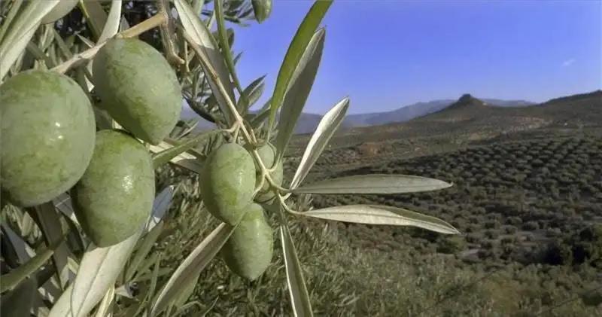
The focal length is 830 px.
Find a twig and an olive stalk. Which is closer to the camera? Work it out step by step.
Twig: pixel (98, 46), depth ≈ 20.0 cm
Olive stalk: pixel (230, 105), depth ≈ 22.9 cm
Compare the depths: 20.0 < 22.9
Closer to the camera: twig
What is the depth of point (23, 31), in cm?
18.1
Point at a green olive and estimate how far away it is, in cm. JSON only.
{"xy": [115, 189], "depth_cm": 19.6}
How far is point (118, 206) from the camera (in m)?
0.198
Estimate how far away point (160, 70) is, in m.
0.200
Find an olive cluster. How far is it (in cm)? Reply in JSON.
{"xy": [241, 205], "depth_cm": 22.8}
